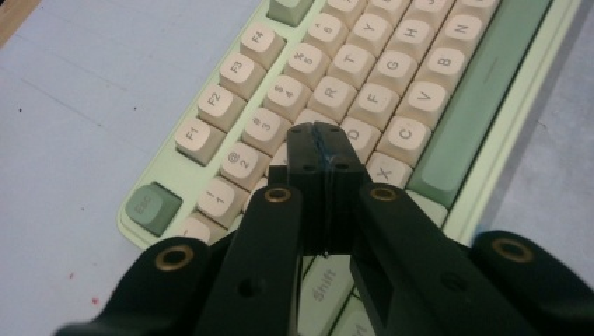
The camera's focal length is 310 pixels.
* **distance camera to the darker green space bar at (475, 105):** 12.3 cm
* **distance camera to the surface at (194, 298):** 5.4 cm
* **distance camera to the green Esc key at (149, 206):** 13.2 cm
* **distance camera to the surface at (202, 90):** 15.6 cm
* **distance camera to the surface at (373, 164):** 12.3 cm
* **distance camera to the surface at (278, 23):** 16.0 cm
